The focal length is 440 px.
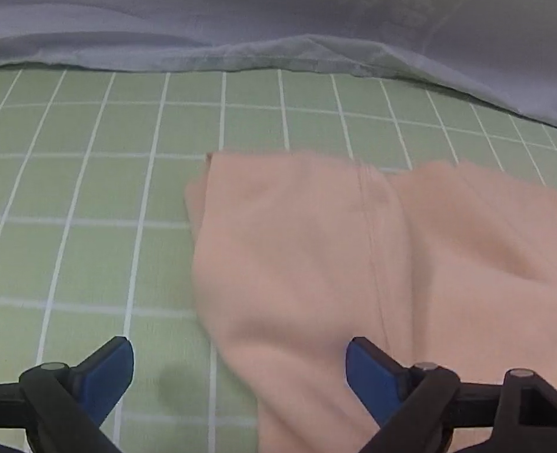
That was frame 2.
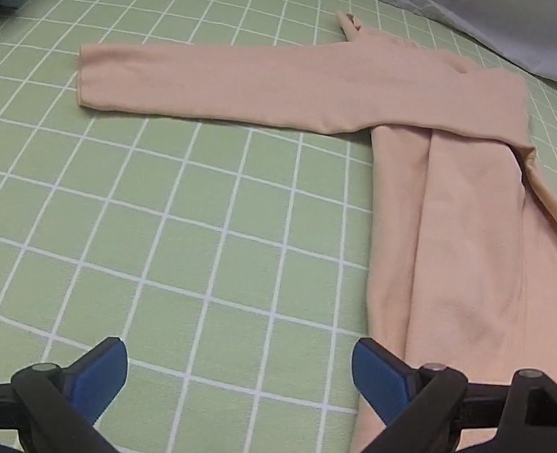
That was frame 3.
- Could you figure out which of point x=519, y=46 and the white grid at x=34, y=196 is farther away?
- Point x=519, y=46 sits farther back.
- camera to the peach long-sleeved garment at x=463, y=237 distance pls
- The peach long-sleeved garment at x=463, y=237 sits about 293 mm away.
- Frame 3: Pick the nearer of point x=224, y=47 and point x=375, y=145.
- That's point x=375, y=145.
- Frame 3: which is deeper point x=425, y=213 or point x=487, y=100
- Point x=487, y=100 is farther.
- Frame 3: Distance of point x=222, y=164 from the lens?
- Roughly 296 mm.
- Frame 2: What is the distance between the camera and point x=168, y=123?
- 249 mm, roughly.
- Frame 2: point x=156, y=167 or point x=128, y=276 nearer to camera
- Going with point x=128, y=276.
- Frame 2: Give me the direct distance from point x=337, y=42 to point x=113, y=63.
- Just about 156 mm.
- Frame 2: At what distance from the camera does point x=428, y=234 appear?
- The depth is 216 mm.
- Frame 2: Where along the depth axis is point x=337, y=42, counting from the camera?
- I'd estimate 287 mm.
